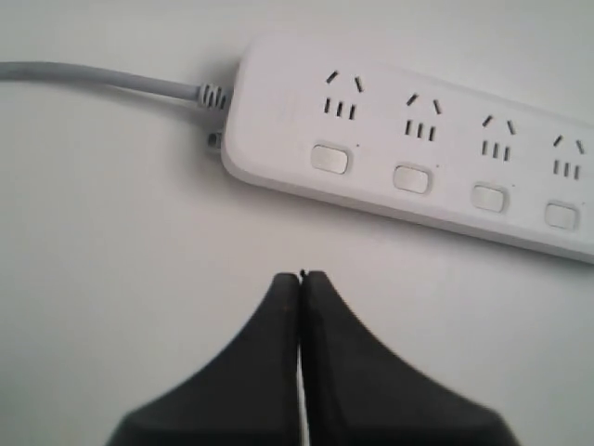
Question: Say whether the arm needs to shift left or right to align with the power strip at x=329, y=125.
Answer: right

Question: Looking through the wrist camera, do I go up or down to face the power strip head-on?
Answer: up

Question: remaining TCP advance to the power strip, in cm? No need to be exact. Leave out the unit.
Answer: 11

